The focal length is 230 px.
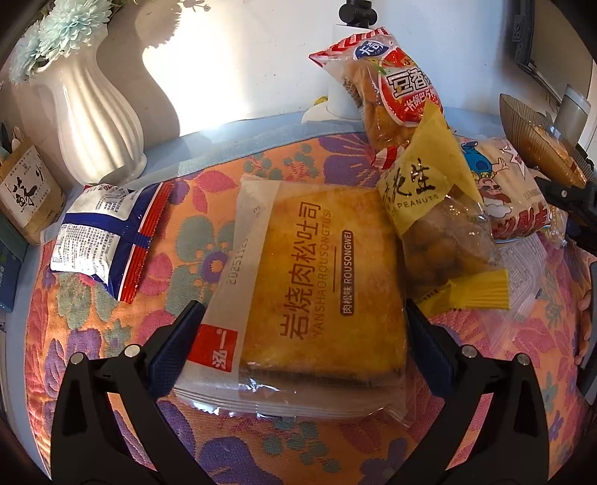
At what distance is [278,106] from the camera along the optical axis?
0.254 metres

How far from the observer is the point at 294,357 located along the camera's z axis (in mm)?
74

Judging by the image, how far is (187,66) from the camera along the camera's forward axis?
0.176m

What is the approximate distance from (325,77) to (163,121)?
0.683 feet

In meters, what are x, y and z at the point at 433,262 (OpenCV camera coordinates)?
(0.055, 0.009, 0.082)

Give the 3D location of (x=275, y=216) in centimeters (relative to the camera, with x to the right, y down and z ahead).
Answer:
(-1.1, -1.1, 10.6)

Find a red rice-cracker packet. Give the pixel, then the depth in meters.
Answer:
(388, 86), 0.118 meters

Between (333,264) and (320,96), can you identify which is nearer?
(333,264)

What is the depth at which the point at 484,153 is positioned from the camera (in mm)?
91

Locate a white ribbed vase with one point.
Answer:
[93, 123]

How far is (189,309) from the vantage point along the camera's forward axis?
9.0cm

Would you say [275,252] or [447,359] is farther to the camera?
[275,252]

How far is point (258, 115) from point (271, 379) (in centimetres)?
28.1

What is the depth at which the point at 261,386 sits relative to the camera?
0.069 metres

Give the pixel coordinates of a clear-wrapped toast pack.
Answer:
(310, 295)

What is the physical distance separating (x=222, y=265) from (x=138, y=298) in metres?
0.059

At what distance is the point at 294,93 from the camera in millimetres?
245

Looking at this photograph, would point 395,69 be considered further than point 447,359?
Yes

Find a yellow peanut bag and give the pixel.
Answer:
[440, 220]

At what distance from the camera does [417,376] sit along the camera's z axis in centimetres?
8.5

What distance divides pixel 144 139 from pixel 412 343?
33.0 cm

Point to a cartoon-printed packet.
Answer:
(511, 194)
